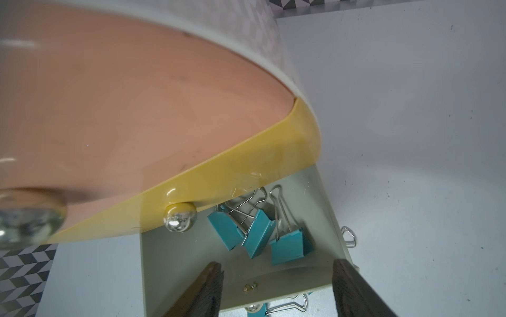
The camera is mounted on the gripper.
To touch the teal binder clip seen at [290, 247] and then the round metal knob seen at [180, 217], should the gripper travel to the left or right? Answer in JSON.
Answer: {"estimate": "left"}
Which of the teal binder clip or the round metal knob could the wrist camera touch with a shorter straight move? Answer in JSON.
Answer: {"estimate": "the round metal knob"}
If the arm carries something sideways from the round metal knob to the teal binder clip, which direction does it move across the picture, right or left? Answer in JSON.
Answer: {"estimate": "right"}
